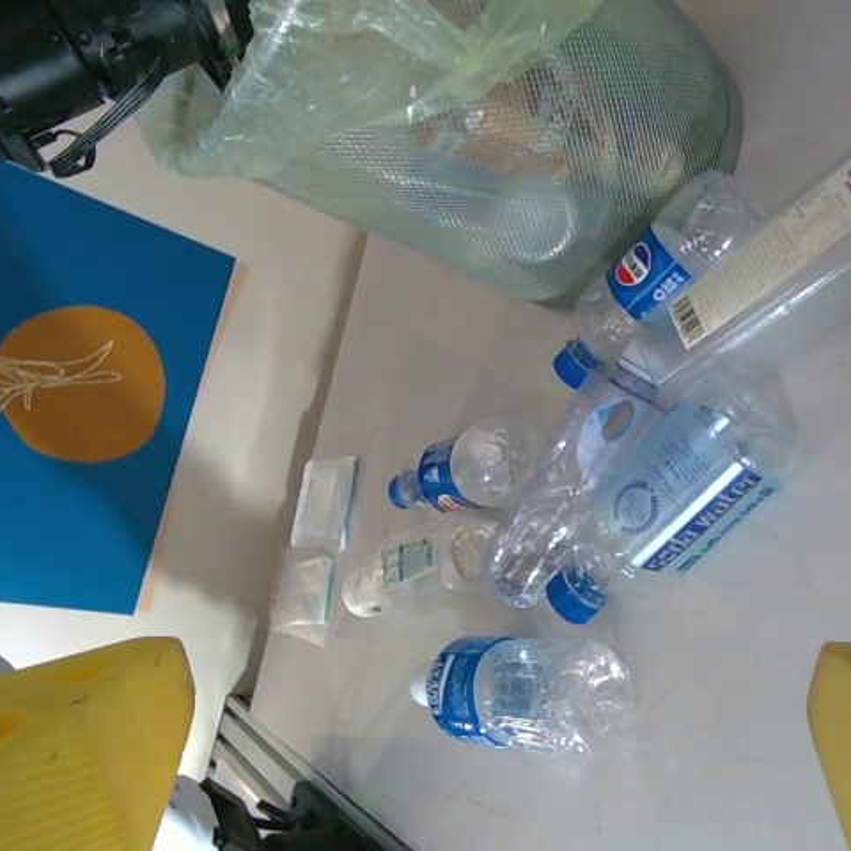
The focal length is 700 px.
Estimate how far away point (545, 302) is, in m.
0.511
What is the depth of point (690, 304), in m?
0.367
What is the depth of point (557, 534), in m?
0.420
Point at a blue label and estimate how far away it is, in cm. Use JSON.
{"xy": [646, 275], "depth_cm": 40.3}
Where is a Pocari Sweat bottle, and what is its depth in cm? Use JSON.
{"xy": [539, 695], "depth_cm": 41.0}
